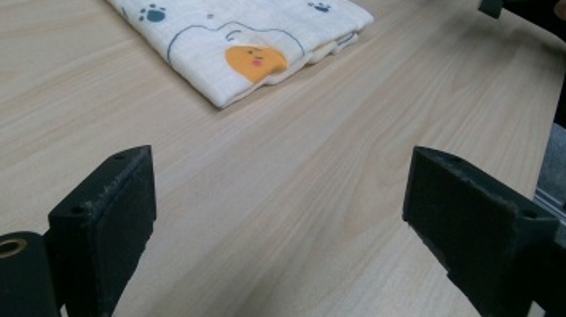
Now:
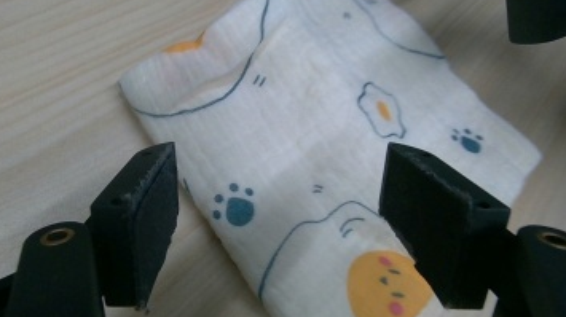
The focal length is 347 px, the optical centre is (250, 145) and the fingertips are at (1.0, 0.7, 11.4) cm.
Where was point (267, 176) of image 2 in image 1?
[176, 5]
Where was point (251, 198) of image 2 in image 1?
[163, 11]
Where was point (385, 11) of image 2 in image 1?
out of view
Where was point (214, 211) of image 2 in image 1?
[139, 16]
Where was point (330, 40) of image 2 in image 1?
out of view
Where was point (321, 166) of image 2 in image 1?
[212, 5]
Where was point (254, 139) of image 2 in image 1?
out of view
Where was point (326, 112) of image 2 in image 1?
out of view
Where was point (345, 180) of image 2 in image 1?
[228, 12]
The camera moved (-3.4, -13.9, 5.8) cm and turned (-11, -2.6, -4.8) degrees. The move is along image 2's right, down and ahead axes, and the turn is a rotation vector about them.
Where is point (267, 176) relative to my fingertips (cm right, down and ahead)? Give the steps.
Match in image 1: (176, 5)
Lens distortion: small
Corrected for the turn = (176, 5) rotated by (11, 2.6, 4.8) degrees = (201, -84)
Parallax in y = -84 − 176 = -260 px
Pixels from centre = -84 − 145 = -229 px
Depth = (focal length × move down − pixels from centre × move ahead) ÷ parallax = (347 × (-13.9) − (-229) × 5.8) ÷ (-260) = (-4823.3 − (-1328.2)) ÷ (-260) = -3495.1 ÷ (-260) = 13.4 cm
Right of the camera = (x − centre x) × depth ÷ focal length = (267 − 250) × 13.4 ÷ 347 = 0.7 cm
Down from the camera = (y − centre y) × depth ÷ focal length = (176 − 145) × 13.4 ÷ 347 = 1.2 cm
From the fingertips = (right, down, depth) − fingertips = (0.7, 1.2, 13.4) − (1.0, 0.7, 11.4) = (-0.3, 0.5, 2.0) cm
Is that point where the fingertips would close? no
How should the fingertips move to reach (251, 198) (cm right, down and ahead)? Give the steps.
Match in image 1: (163, 11)
Lens distortion: small
Corrected for the turn = (163, 11) rotated by (11, 2.6, 4.8) degrees = (187, -78)
Parallax in y = -78 − 198 = -276 px
Pixels from centre = -78 − 145 = -223 px
Depth = (focal length × move down − pixels from centre × move ahead) ÷ parallax = (347 × (-13.9) − (-223) × 5.8) ÷ (-276) = (-4823.3 − (-1293.4)) ÷ (-276) = -3529.9 ÷ (-276) = 12.8 cm
Right of the camera = (x − centre x) × depth ÷ focal length = (251 − 250) × 12.8 ÷ 347 = 0.0 cm
Down from the camera = (y − centre y) × depth ÷ focal length = (198 − 145) × 12.8 ÷ 347 = 2.0 cm
From the fingertips = (right, down, depth) − fingertips = (0.0, 2.0, 12.8) − (1.0, 0.7, 11.4) = (-1.0, 1.3, 1.4) cm
Is that point where the fingertips would close? maybe
